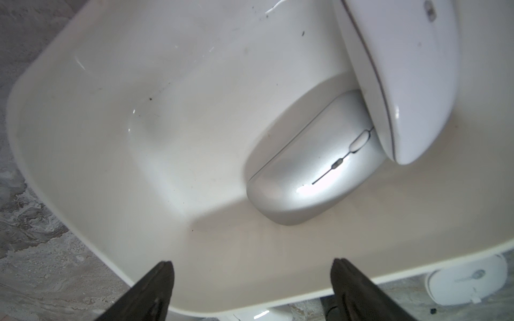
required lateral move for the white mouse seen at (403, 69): right
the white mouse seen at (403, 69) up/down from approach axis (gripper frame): up: 0.09 m
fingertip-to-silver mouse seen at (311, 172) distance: 0.07 m
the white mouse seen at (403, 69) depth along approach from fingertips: 0.04 m
